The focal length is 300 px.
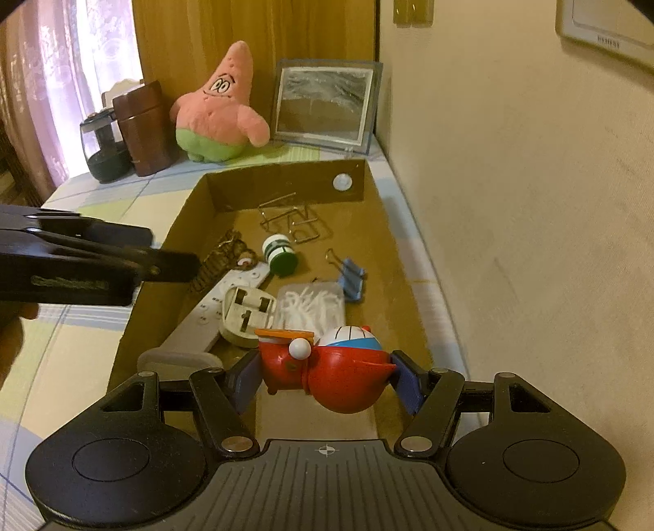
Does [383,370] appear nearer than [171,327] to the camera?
Yes

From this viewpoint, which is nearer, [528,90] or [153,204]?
[528,90]

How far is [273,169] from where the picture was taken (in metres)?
0.37

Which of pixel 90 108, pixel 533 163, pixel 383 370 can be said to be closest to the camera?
pixel 383 370

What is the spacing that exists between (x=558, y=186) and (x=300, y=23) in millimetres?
572

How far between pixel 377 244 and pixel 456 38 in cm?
23.0

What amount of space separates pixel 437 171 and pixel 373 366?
0.26 metres

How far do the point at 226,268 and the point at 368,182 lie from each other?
0.20 metres

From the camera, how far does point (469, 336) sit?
23.9 centimetres

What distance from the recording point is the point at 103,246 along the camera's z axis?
114mm

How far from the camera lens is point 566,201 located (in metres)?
0.12

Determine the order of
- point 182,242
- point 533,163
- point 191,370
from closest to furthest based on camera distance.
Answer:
point 533,163, point 191,370, point 182,242

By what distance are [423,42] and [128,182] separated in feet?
1.97

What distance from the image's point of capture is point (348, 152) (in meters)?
0.51

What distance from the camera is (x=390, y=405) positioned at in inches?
8.37

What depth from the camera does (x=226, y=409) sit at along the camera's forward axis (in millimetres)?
71

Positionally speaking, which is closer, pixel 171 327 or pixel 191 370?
pixel 191 370

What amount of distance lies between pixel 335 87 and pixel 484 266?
1.414 feet

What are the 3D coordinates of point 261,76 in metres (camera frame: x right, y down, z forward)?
(-0.129, -0.418, 0.510)

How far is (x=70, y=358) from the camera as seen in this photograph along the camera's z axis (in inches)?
9.72

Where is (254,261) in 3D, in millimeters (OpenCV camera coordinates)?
(-74, -22, 315)

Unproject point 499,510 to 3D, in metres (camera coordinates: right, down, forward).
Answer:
(0.029, 0.039, 0.034)

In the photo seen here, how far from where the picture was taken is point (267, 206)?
403 mm
